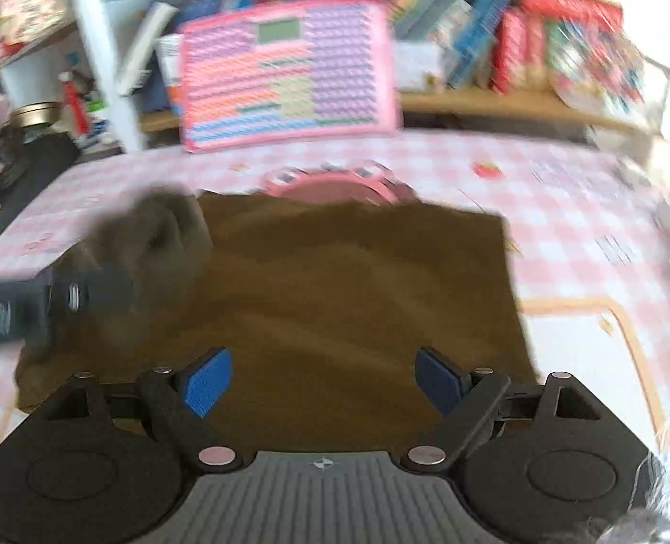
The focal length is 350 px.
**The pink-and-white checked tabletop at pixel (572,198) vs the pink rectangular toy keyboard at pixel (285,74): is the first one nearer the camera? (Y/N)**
Y

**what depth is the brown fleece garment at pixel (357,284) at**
Depth: 248 millimeters.

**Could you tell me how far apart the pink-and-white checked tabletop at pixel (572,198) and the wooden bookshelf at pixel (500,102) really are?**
That's roughly 209 millimeters.

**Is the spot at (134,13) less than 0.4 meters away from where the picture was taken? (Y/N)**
N

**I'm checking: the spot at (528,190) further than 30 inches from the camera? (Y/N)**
N

